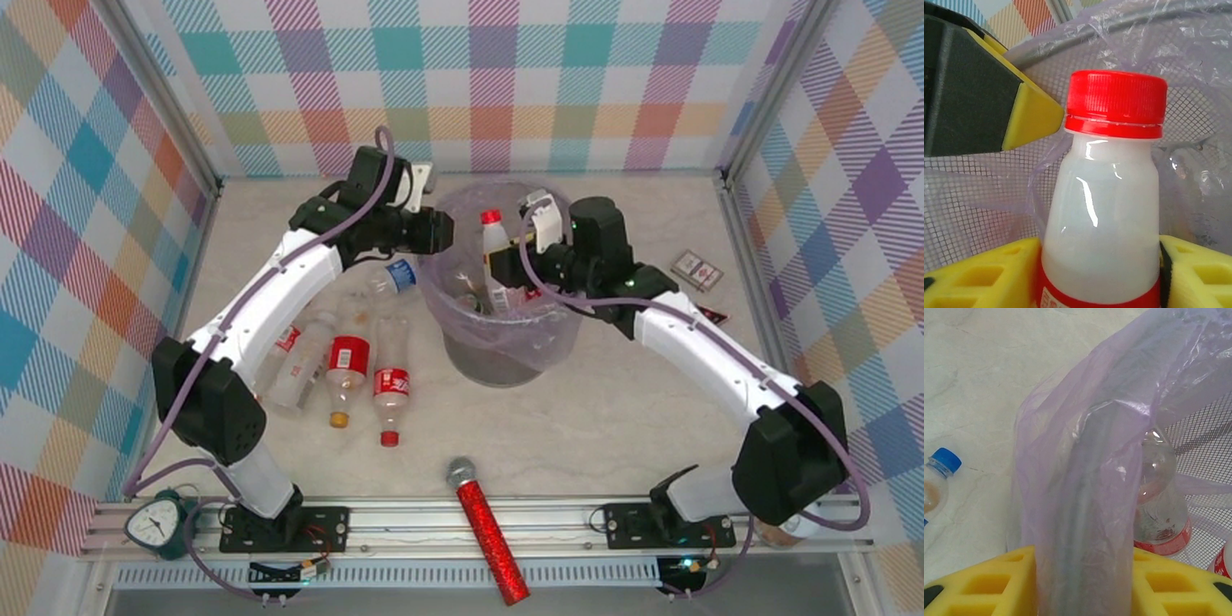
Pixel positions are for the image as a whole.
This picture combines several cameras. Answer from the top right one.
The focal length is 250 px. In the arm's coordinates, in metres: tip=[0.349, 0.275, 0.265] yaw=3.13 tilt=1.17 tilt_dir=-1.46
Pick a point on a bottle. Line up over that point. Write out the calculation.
Bottle: pixel (1103, 192)
Going straight down, the gripper lands at: (1097, 249)
Gap right in the image: about 0.012 m
Gap up in the image: about 0.003 m
Image right, in the arm's axes = (cos(yaw), sin(yaw)) = (cos(3.13), sin(3.13)) = (-1.000, 0.012)
Image up, in the arm's axes = (-sin(yaw), cos(yaw)) = (-0.012, -1.000)
Move = gap right * image right + gap up * image up = 0.012 * (-1.000, 0.012) + 0.003 * (-0.012, -1.000) = (-0.012, -0.003) m
Target = tip + move = (0.349, 0.275) + (-0.012, -0.003) = (0.337, 0.272) m
Length of the move = sqrt((-0.012)^2 + (-0.003)^2) = 0.012 m
Lined up to begin with (within 0.02 m)? 0.012 < 0.02, so yes
